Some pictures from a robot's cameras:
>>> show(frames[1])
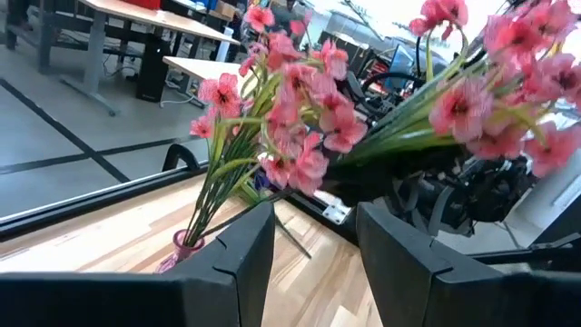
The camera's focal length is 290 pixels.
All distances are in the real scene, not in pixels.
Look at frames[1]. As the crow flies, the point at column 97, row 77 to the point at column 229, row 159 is 304 centimeters.
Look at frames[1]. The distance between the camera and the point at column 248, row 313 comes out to 7 centimeters.
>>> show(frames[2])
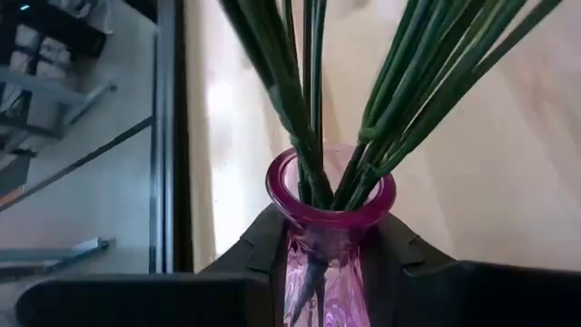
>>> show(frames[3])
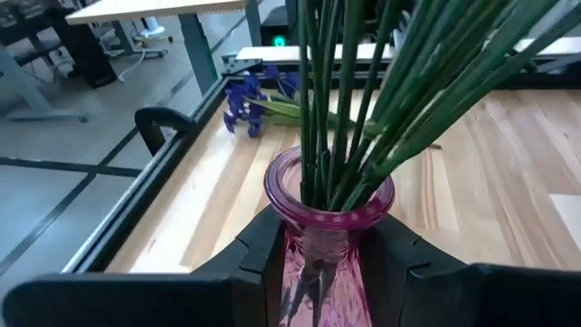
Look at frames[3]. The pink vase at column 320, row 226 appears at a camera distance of 8 centimeters.
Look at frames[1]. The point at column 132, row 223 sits 49 centimeters from the camera.
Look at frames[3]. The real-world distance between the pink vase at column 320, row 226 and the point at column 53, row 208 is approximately 199 centimeters.
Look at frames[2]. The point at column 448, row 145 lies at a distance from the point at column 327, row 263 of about 10 centimeters.
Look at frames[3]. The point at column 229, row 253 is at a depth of 7 centimeters.
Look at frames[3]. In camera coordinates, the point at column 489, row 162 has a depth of 32 centimeters.
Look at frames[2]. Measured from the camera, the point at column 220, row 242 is 22 centimeters away.
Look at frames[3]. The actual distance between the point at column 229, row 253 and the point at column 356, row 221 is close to 3 centimeters.
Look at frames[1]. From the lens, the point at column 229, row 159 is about 28 centimeters away.
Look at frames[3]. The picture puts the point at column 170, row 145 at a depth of 39 centimeters.
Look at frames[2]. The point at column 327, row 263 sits 10 centimeters from the camera.
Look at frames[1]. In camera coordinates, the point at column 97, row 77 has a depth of 265 centimeters.
